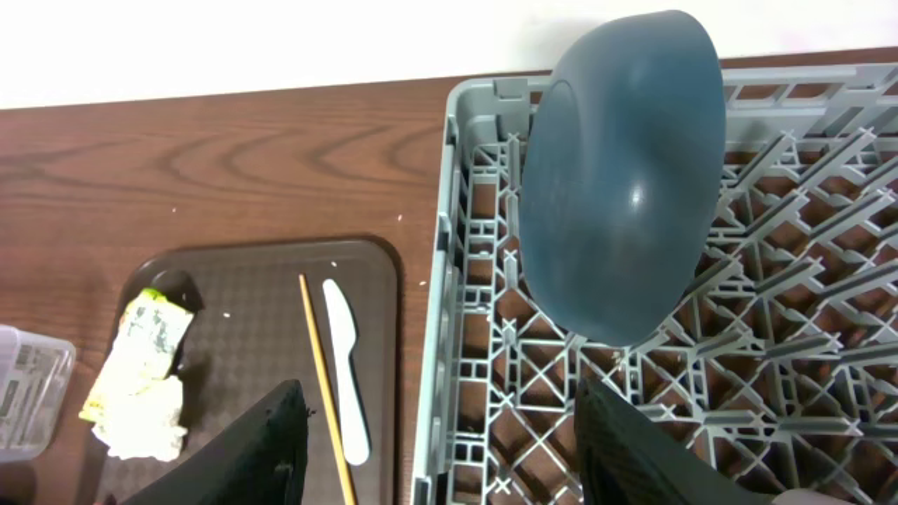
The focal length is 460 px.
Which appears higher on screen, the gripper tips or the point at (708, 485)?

The gripper tips

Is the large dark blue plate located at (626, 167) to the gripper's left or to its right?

Right

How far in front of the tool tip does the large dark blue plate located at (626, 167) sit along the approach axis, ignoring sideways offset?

Approximately 128 millimetres

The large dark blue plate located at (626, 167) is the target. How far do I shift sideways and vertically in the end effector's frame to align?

Right: 80 millimetres and up: 21 millimetres

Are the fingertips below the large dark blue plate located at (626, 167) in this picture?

Yes

